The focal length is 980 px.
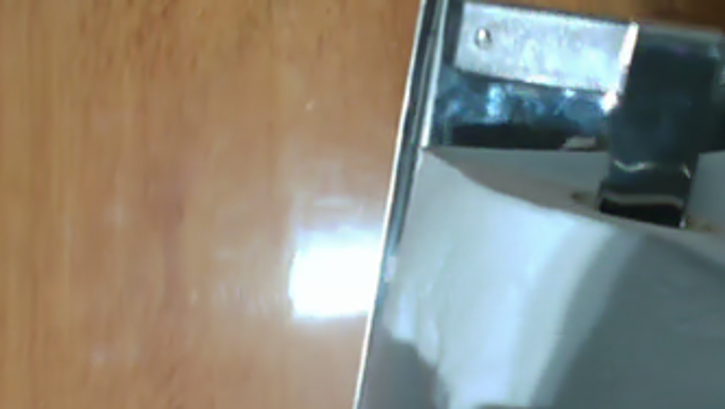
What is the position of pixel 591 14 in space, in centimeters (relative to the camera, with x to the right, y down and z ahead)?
(6.2, -5.1, 26.7)

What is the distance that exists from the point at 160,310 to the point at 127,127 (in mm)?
54

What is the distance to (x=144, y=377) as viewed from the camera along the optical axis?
29.6 centimetres

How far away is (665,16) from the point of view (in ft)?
0.888

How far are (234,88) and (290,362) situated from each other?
0.267 ft

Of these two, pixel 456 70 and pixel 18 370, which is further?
pixel 18 370

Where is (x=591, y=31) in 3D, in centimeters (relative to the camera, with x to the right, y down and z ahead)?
(6.1, -4.6, 26.4)

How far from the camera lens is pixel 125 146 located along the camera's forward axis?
29.2 cm

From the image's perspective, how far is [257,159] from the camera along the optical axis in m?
0.287

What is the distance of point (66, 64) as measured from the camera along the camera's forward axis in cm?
29.2

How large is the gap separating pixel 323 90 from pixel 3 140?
95mm

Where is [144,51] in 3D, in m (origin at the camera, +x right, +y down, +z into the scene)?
(-0.062, -0.043, 0.289)

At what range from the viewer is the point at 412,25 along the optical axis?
279mm

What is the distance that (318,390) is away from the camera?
0.951 ft

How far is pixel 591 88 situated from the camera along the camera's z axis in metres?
0.266

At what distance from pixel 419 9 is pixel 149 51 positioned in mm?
78

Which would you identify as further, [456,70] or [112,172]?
[112,172]

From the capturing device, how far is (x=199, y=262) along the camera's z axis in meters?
0.291

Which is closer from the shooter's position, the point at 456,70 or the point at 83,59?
the point at 456,70

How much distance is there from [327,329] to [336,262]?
2.0 centimetres

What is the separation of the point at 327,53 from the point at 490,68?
0.047 metres
